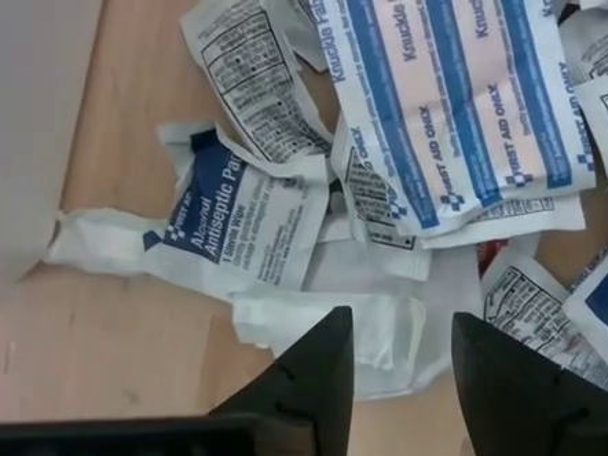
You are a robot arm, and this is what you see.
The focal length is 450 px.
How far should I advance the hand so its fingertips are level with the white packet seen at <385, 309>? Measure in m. The along-axis distance from the fingertips to the white packet seen at <385, 309> works out to 0.018 metres.
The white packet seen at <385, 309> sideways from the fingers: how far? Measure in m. The side-to-side move that centers the gripper on the white packet seen at <385, 309> is 0.005 metres left.
